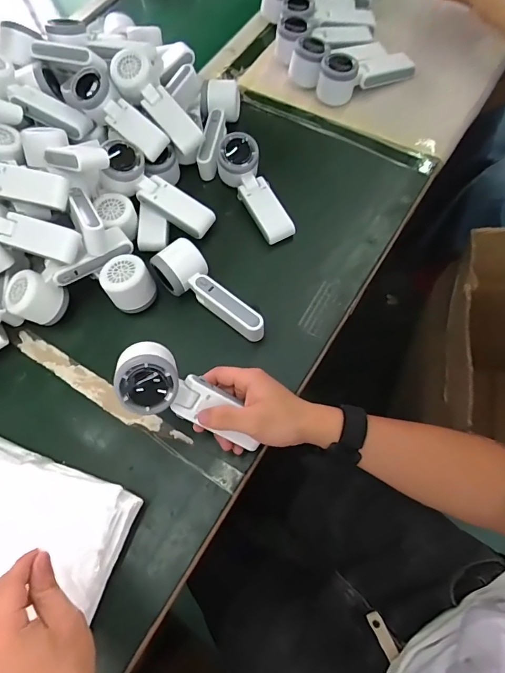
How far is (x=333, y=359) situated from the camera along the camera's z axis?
3.721 feet

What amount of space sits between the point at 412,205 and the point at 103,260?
1.386 ft

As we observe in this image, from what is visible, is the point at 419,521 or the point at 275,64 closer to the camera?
the point at 419,521

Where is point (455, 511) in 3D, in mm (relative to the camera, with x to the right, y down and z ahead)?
(209, 180, 424)

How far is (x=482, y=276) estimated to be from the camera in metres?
1.065

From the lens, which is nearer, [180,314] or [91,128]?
[180,314]

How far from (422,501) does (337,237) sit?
1.120ft

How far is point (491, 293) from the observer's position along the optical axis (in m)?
1.108

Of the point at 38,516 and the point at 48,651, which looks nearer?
the point at 48,651

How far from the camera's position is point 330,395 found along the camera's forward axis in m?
1.130

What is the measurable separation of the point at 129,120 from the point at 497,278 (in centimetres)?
91.6

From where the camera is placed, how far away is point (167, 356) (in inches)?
16.26

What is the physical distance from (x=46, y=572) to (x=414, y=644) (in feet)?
1.318

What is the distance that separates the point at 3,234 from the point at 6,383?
18.4cm

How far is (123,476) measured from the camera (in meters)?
0.463

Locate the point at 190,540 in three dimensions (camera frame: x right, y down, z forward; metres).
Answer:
(-0.064, 0.209, 0.422)

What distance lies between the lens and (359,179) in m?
0.577

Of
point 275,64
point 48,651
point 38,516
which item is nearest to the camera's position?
point 48,651

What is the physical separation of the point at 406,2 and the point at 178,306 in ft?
2.268

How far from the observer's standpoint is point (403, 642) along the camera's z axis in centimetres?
48.5

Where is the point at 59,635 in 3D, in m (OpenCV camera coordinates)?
(-0.139, 0.216, 0.297)

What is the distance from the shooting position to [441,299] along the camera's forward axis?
2.773ft

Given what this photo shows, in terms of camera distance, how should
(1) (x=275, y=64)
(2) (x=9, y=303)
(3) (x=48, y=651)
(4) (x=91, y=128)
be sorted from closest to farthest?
(3) (x=48, y=651) < (2) (x=9, y=303) < (4) (x=91, y=128) < (1) (x=275, y=64)
